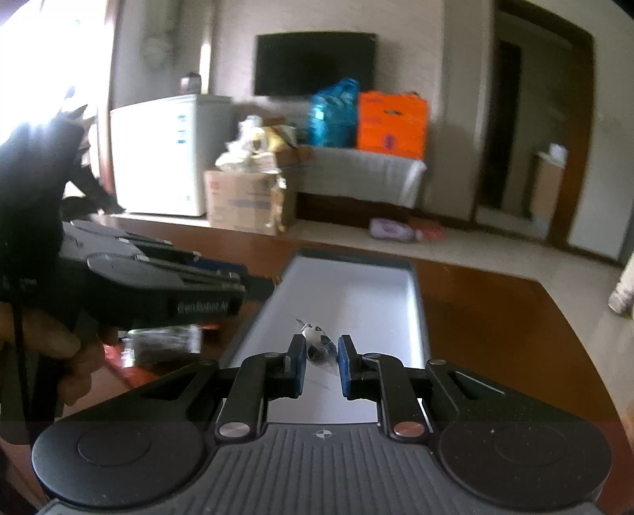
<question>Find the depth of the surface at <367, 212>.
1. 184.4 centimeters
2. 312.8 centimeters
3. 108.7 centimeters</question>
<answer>1.</answer>
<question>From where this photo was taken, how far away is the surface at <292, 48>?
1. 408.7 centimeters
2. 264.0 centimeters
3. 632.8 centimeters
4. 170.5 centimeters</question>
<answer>4.</answer>
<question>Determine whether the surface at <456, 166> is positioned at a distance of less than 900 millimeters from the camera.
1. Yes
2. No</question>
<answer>2.</answer>
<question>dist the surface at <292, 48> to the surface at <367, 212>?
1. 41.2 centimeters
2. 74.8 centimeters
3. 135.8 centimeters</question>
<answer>3.</answer>
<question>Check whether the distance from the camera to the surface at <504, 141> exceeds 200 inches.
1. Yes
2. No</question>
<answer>2.</answer>
